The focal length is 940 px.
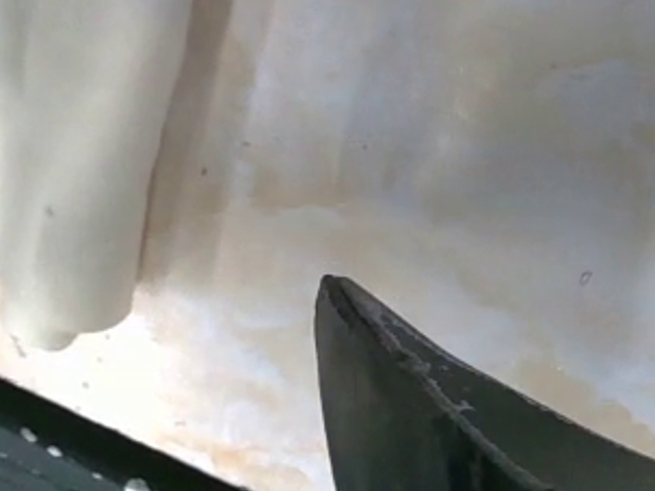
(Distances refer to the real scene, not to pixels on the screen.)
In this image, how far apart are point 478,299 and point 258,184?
42 mm

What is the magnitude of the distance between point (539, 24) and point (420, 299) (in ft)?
0.167

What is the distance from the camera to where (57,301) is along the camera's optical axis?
17.6cm

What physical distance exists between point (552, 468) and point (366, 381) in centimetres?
3.8

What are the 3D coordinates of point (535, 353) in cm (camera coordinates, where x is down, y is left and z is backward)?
(1.7, -3.3, -16.3)

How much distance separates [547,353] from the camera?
0.162m

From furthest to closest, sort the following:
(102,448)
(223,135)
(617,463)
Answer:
(102,448), (223,135), (617,463)

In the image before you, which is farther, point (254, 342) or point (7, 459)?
point (7, 459)

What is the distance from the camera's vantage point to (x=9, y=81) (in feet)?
0.537

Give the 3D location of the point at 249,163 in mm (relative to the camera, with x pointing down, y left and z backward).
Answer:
(-15, 14, -168)

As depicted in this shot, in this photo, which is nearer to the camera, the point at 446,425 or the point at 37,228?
the point at 446,425

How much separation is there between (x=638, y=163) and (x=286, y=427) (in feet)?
0.275

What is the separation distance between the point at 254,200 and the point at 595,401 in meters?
0.066

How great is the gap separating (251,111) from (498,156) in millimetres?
42

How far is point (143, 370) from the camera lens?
19.7 cm

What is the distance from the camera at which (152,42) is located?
0.486ft

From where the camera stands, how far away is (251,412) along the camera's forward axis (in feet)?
0.626

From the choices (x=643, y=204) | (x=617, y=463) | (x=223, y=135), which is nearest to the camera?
(x=617, y=463)

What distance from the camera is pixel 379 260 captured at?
16.6 cm

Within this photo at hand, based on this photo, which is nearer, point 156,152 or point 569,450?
point 569,450

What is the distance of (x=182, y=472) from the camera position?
0.674 feet

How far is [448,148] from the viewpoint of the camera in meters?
0.154

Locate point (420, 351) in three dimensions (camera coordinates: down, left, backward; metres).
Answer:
(0.012, -0.010, -0.116)
